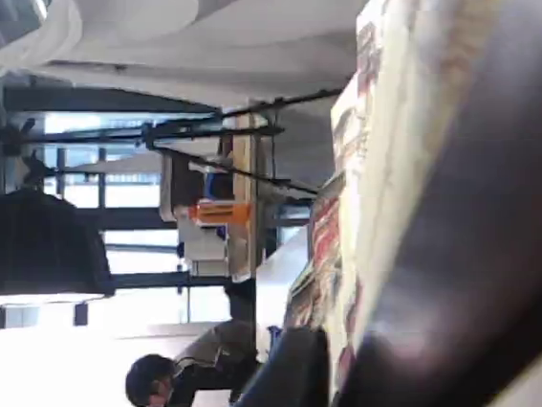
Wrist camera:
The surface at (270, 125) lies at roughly 3.16 meters from the camera.
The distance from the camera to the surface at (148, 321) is 4.49 meters.
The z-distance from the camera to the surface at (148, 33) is 2.79 meters.
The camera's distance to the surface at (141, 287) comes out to 4.57 meters.
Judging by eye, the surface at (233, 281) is 3.52 meters from the camera.
